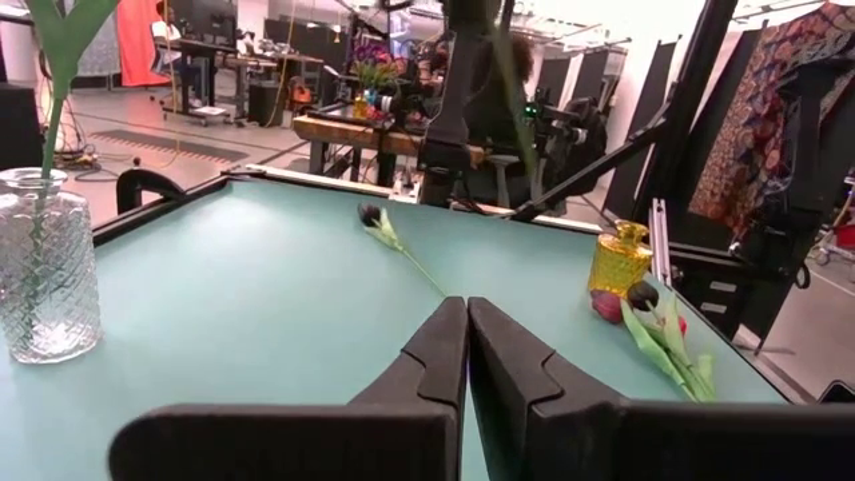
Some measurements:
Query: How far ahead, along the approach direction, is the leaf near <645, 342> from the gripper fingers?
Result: 0.295m
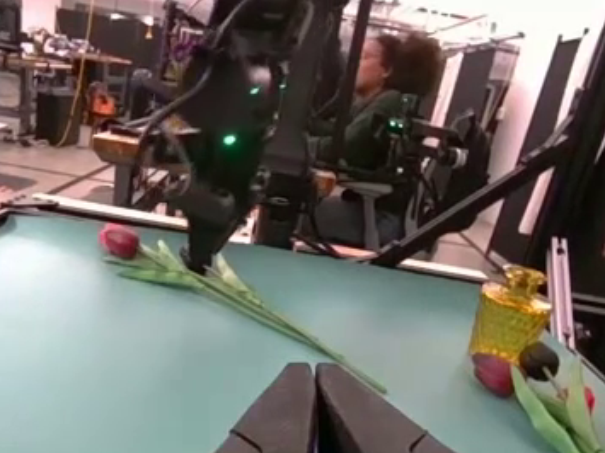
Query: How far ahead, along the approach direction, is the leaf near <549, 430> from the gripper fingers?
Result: 0.285m
